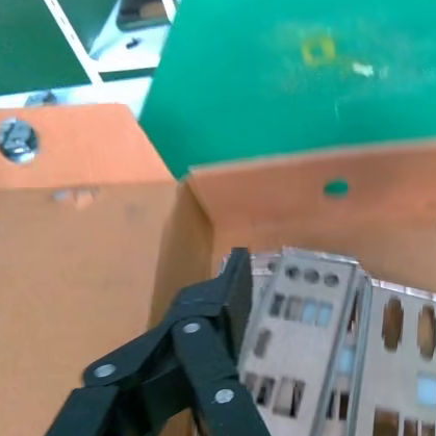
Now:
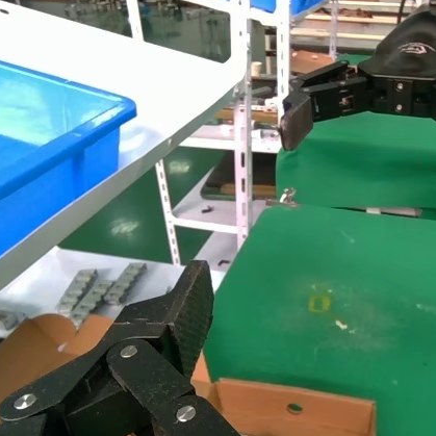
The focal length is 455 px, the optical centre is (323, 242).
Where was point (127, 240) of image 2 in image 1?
hidden
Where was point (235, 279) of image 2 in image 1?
[178, 52]
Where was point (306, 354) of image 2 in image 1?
[324, 118]
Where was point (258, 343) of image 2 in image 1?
[242, 123]
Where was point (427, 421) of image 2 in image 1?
out of view
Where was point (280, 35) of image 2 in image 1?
out of view
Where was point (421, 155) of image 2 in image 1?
out of view
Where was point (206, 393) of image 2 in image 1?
[173, 198]
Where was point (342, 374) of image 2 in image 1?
[392, 130]
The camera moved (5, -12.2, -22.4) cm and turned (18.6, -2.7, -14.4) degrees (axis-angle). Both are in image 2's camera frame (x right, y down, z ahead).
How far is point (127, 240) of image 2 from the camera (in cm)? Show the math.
In image 1: hidden, so can't triangulate
Depth by eye ~ 207.6 cm
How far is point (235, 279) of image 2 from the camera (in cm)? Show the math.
In image 1: (178, 52)
Lens distortion: small
Without the rotation = (178, 52) rotated by (-18.6, 2.7, 14.4) degrees = (241, 186)
Disparity in y = 186 - 279 = -93 px
Pixels from centre = 186 - 242 = -56 px
Depth = (focal length * move down - pixels from centre * move ahead) / disparity = (455 * (-12.2) - (-56) * (-22.4)) / (-93) = (-5551 - 1254.4) / (-93) = -6805.4 / (-93) = 73.2 cm
